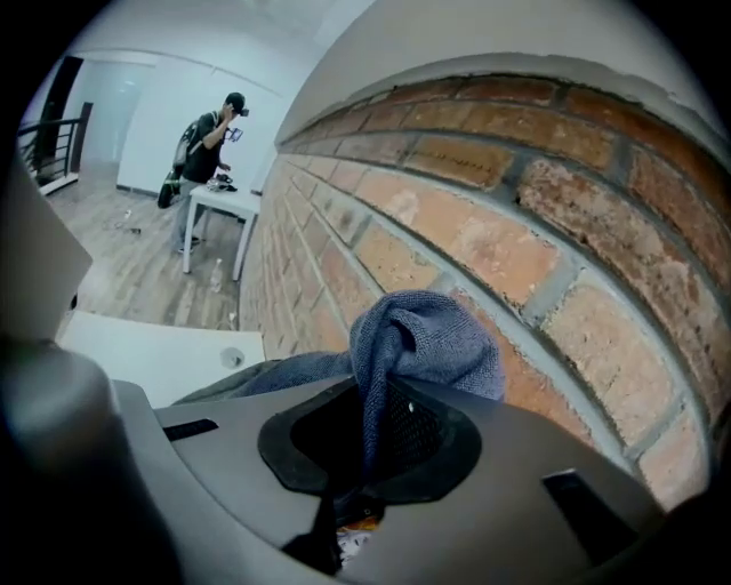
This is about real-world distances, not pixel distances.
Q: distance between the spot at pixel (324,229) and the spot at pixel (481,147)? 23.9 centimeters.
Is it the spot at pixel (466,149) or the spot at pixel (427,373) that's closer to the camera? The spot at pixel (427,373).
Is it the case that the spot at pixel (324,229) lies farther from the camera than the spot at pixel (342,317)? Yep.
dist the spot at pixel (466,149) to the spot at pixel (427,373)? 18.3 centimeters.
